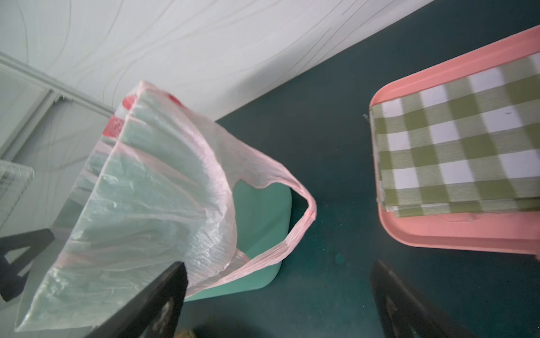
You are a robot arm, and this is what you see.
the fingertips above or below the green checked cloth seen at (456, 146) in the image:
below
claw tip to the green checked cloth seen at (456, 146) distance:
25.1 cm
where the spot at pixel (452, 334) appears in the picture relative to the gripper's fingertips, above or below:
below
